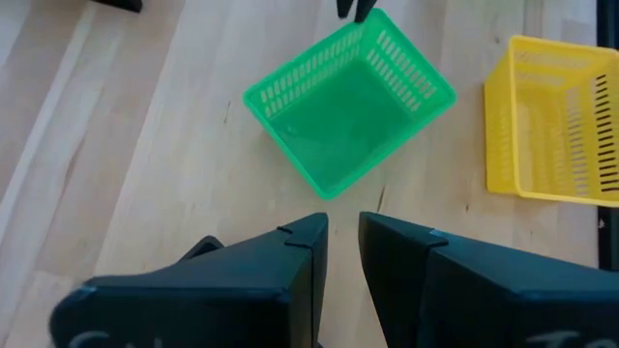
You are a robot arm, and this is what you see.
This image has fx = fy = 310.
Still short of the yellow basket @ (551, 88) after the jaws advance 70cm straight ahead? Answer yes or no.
No.
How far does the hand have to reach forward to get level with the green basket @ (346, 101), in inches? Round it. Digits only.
9
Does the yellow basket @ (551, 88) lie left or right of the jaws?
right
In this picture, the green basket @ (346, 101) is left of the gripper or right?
right
